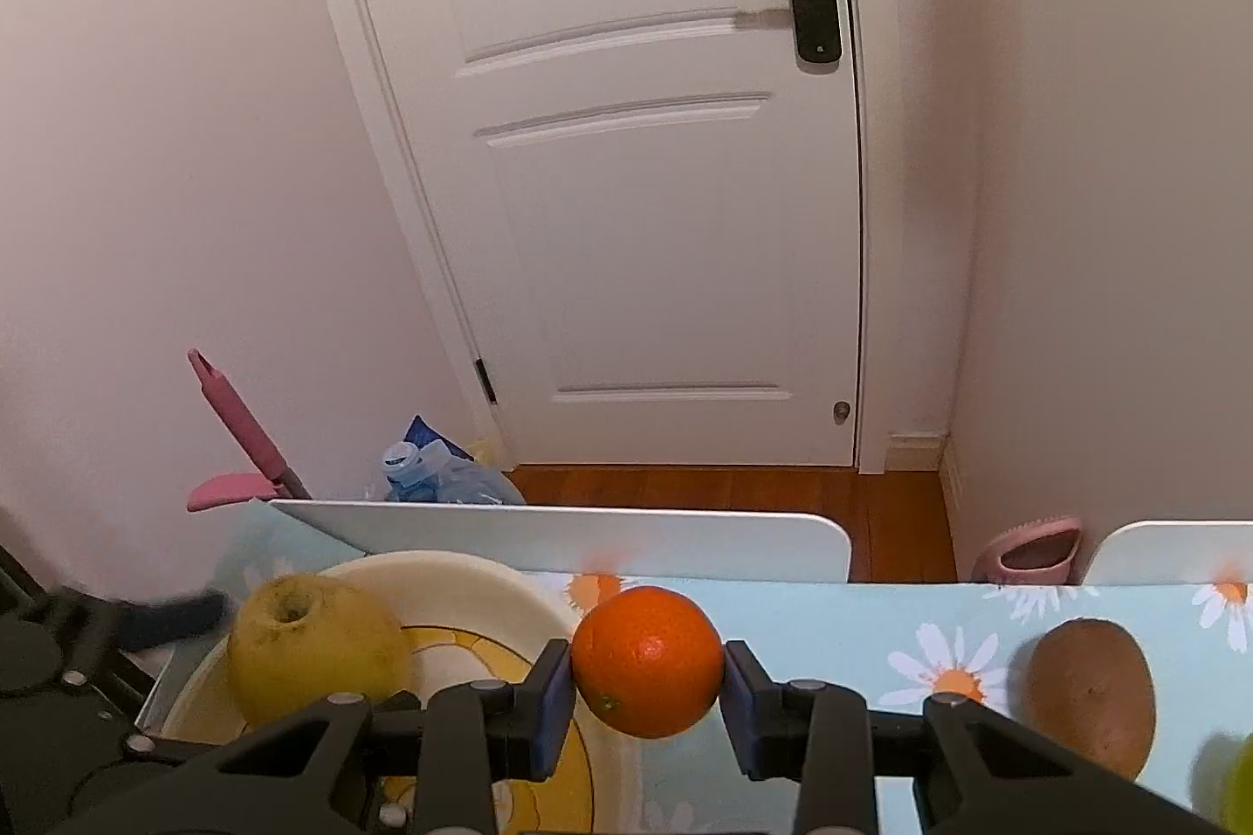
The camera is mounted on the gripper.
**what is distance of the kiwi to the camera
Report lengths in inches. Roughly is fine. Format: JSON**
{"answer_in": 7}

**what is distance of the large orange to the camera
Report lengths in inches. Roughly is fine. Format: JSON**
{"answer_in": 5}

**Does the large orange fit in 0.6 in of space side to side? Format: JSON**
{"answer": false}

